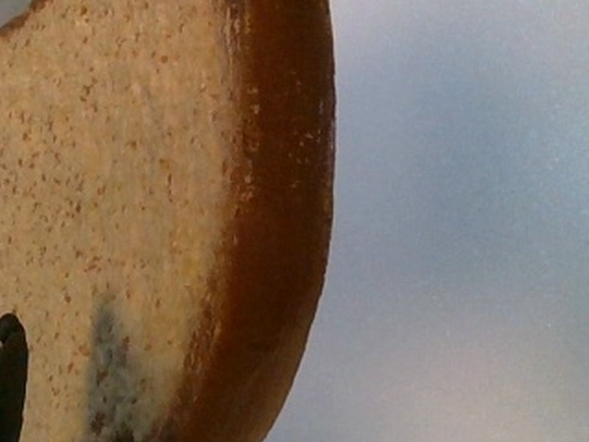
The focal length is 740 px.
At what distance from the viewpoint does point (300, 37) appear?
0.317 feet

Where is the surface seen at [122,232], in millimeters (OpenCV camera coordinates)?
(-28, 2, 117)

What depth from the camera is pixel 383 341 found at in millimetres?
484

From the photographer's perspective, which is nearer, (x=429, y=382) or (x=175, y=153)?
(x=175, y=153)

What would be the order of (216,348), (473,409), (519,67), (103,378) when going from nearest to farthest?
(216,348) < (103,378) < (473,409) < (519,67)

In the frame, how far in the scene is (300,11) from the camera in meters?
0.10

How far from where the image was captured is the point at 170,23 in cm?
11.1

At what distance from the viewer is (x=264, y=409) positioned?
101 mm

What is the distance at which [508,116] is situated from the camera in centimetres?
47.6

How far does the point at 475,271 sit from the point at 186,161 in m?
0.38

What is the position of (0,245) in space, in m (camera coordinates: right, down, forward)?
(-0.070, 0.006, 0.172)

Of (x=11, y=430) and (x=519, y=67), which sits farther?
(x=519, y=67)

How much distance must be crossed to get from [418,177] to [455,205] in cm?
3.8

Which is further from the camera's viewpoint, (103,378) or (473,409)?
(473,409)

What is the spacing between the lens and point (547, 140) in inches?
17.83

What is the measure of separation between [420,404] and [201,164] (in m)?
0.38

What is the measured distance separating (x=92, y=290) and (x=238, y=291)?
0.145 feet

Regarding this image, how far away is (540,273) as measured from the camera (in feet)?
1.41

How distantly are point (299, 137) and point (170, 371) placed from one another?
3.6cm

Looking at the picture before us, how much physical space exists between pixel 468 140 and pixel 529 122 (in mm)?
43

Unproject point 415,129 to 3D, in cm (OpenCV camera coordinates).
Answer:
(8.6, -6.6, 52.5)

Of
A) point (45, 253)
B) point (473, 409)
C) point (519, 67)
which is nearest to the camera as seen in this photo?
point (45, 253)

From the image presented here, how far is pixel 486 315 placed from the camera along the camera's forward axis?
1.451ft
